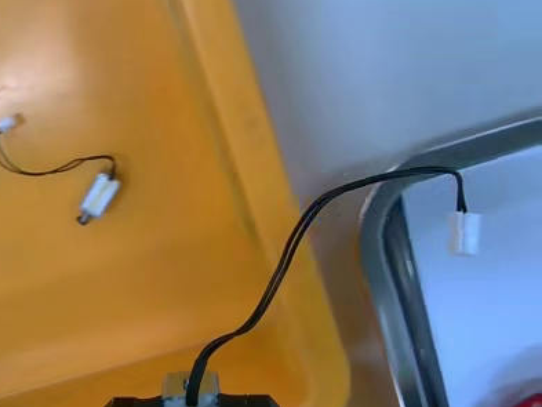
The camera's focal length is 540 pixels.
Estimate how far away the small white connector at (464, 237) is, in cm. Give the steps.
Actual size ≈ 2.0 cm
Edges: (464, 254), (466, 213)
Apparent size = sqrt((466 - 464)^2 + (254 - 213)^2) = 41 px
Distance from the camera = focal length * actual size / apparent size = 540 * 2.0 / 41 = 26.3 cm
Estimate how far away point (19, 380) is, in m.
0.287
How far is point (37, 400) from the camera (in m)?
0.282
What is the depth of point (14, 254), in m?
0.272
